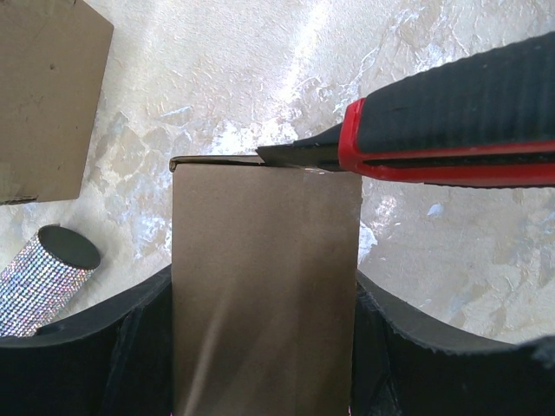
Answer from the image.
Between point (100, 275) and point (384, 373), the object deeper in the scene is point (100, 275).
Between point (11, 166) and point (111, 80), the object deeper in the scene is point (111, 80).
Point (80, 150) is at a depth of 20.6 cm.
